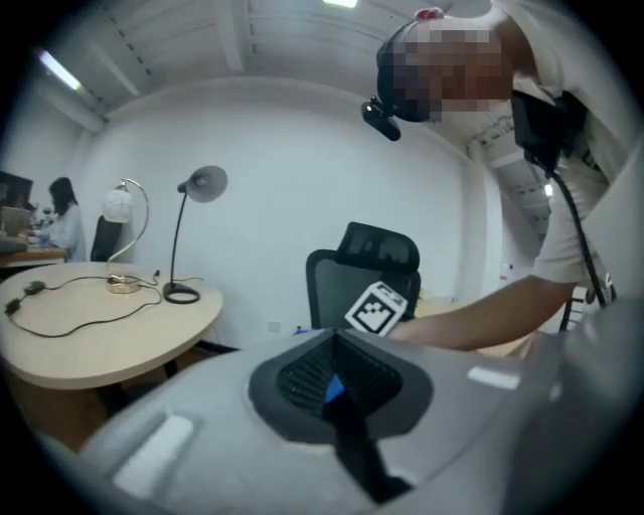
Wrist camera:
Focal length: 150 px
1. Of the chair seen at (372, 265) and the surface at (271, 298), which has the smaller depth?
The chair seen at (372, 265)
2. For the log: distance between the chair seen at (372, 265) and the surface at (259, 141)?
125.5 cm
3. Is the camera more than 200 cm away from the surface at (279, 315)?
Nope
